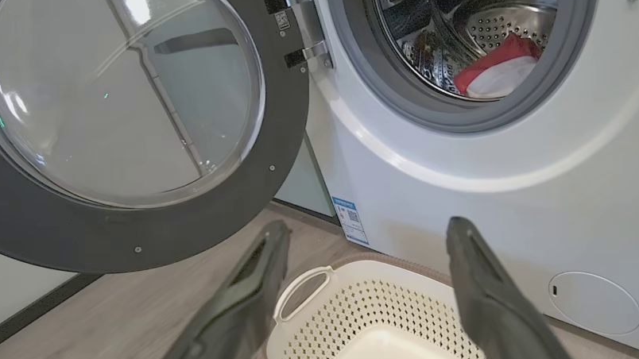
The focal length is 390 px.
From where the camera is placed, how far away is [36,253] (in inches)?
17.46

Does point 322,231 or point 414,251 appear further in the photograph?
point 322,231

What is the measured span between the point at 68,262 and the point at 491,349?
1.641 ft

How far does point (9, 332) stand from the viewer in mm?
991

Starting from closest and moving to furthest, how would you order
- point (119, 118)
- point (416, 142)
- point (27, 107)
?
point (27, 107) → point (119, 118) → point (416, 142)

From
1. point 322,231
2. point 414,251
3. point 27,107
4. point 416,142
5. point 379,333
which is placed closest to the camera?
point 27,107

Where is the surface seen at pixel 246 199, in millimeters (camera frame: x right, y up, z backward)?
(-101, -29, -573)

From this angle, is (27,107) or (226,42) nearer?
(27,107)

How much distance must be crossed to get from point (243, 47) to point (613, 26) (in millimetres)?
392

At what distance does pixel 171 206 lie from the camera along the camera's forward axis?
1.686 feet

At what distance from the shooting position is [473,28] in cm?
69.4

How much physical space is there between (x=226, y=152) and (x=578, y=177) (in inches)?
16.66

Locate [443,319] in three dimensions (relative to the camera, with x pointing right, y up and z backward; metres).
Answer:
(0.175, -0.197, -0.534)

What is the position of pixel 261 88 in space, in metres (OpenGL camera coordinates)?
(-0.073, 0.118, -0.511)

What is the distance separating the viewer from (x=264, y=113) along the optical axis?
53.4 centimetres

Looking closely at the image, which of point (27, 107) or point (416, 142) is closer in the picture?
point (27, 107)

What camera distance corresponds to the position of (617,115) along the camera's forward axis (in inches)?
13.06

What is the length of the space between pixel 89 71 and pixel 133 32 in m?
0.061

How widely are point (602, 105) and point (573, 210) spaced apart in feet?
0.423

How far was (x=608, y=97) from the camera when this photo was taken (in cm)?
33.3

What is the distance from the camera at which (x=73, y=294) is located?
1.056 metres

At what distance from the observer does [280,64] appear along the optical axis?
1.764ft

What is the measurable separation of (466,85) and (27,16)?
21.21 inches
